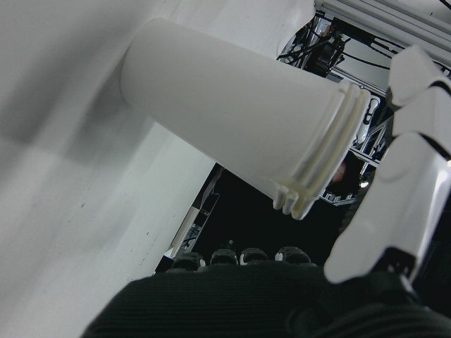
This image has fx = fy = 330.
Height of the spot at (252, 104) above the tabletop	0.072 m
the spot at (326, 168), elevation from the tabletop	0.115 m
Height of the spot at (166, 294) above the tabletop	0.086 m
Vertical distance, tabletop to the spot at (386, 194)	0.122 m
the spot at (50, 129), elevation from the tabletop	0.000 m
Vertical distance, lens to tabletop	0.095 m
